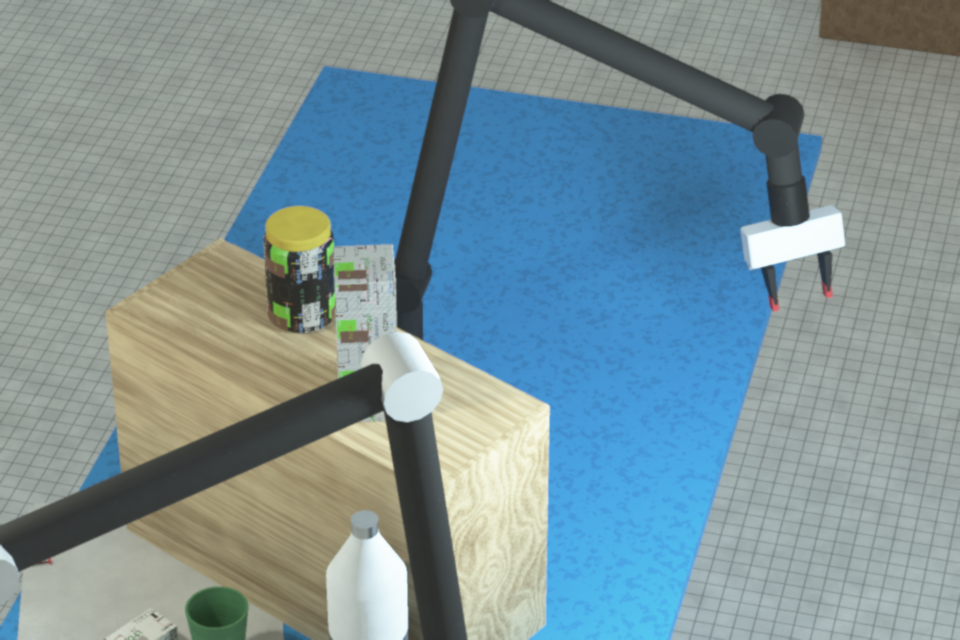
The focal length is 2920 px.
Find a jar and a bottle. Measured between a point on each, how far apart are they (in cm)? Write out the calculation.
Jar: pixel (299, 269), depth ≈ 332.0 cm
Bottle: pixel (366, 586), depth ≈ 316.3 cm
Offset across the image ≈ 35.6 cm
Depth offset = 332.0 - 316.3 = 15.7 cm
Total distance = sqrt(offset across the image^2 + depth offset^2) = sqrt(35.6^2 + 15.7^2) = 38.9 cm
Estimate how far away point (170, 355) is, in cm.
336.5
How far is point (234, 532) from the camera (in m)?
3.454
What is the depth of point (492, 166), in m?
4.256
